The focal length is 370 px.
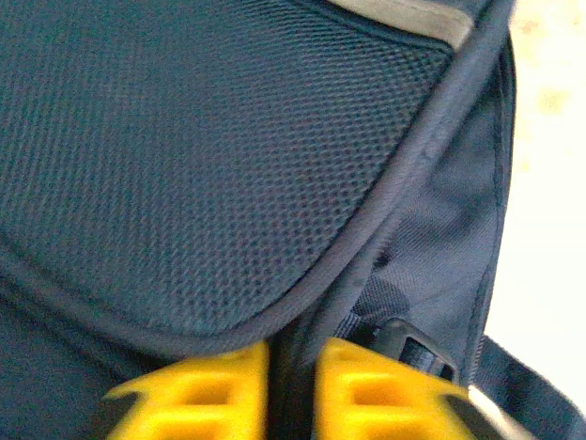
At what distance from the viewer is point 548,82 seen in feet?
0.85

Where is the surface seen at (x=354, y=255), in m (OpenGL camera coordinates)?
(0.013, -0.007, -0.079)

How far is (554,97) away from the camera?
0.25m

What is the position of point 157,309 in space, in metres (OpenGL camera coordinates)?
(-0.028, -0.018, -0.075)

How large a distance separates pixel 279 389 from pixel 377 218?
0.04m

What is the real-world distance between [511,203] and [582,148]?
73 mm

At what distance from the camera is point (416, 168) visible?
0.275 ft

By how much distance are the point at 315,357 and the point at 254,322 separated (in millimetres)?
15

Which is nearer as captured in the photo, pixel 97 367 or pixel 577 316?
pixel 97 367

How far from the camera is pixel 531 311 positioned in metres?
0.19

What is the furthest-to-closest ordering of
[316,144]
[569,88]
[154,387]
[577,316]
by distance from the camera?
[569,88]
[577,316]
[316,144]
[154,387]

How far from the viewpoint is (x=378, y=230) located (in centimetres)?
8.3

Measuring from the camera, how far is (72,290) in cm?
7.8

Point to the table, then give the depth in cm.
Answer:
(557, 180), 22.6 cm

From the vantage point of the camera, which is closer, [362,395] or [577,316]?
[362,395]

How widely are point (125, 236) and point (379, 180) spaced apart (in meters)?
0.06

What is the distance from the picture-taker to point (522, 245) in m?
0.21

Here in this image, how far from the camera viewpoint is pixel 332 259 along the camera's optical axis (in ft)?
0.25
